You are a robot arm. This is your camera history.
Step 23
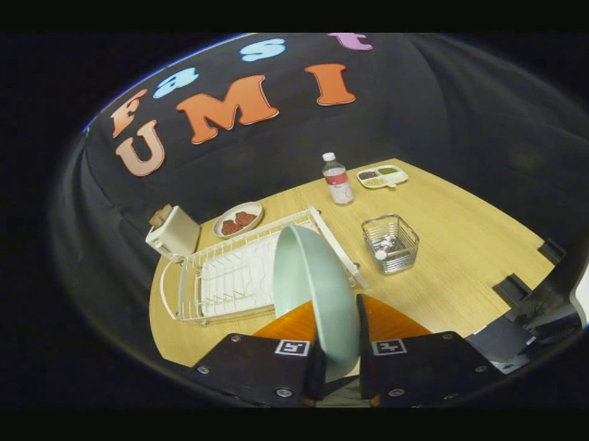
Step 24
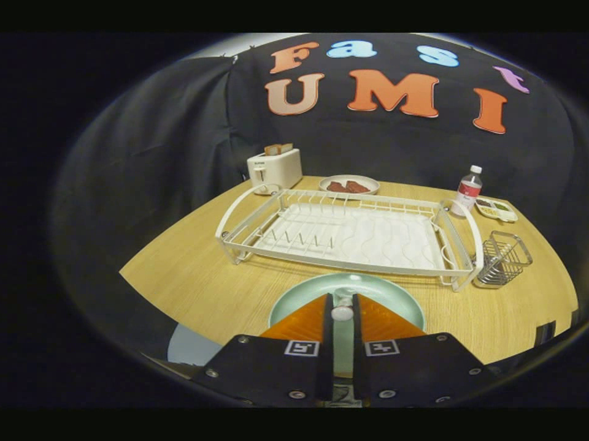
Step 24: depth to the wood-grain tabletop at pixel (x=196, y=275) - 373 millimeters
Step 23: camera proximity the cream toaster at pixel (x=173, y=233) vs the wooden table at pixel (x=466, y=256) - The wooden table
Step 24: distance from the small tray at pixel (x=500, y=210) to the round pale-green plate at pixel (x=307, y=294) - 660 millimeters
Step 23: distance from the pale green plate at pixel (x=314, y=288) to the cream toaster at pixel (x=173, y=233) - 659 millimeters
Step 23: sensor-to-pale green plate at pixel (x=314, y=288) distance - 94 millimeters
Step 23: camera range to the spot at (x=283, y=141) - 748 millimeters
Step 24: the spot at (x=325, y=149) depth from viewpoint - 863 millimeters
